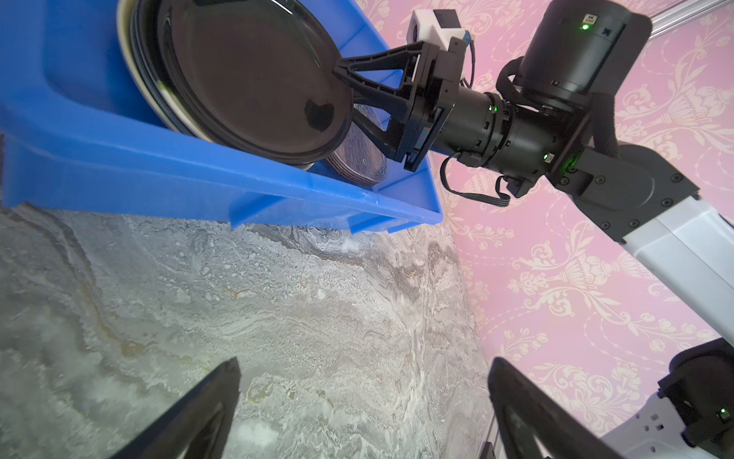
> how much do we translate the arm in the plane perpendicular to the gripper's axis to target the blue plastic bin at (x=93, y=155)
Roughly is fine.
8 centimetres to the left, 7 centimetres up
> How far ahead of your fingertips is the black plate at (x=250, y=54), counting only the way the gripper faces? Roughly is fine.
17 centimetres
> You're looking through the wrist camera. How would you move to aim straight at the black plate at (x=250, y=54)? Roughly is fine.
9 centimetres to the left, 11 centimetres up
